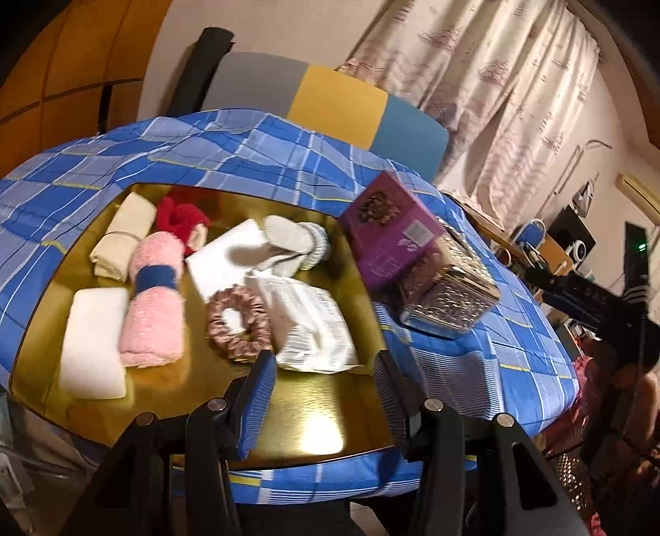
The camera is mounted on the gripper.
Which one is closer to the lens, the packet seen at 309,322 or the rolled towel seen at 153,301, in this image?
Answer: rolled towel
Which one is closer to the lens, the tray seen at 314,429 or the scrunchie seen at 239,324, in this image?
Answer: tray
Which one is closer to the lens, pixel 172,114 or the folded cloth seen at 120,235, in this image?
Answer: folded cloth seen at 120,235
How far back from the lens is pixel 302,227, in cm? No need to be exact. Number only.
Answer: 27
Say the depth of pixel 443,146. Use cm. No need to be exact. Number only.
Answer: 103
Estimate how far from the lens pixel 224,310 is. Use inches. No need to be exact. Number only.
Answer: 8
